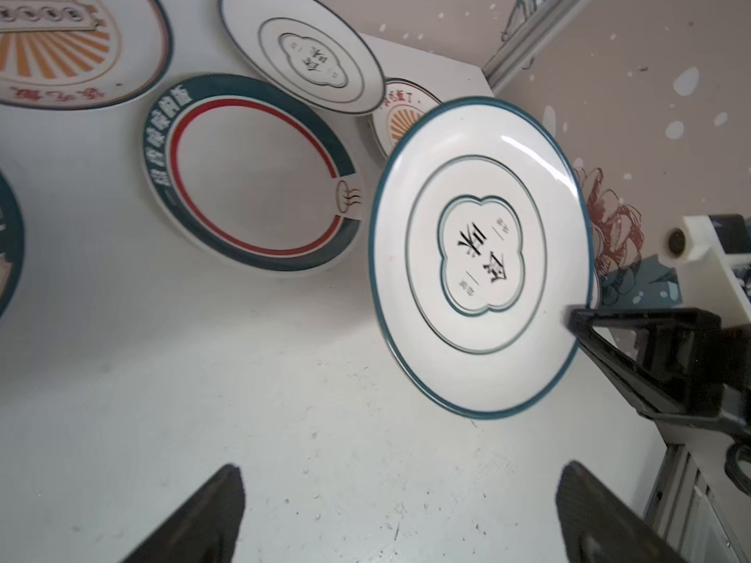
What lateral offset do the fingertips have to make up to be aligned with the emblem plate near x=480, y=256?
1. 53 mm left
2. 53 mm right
2. 53 mm right
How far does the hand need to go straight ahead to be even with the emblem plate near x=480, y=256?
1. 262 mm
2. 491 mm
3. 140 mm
3. 140 mm
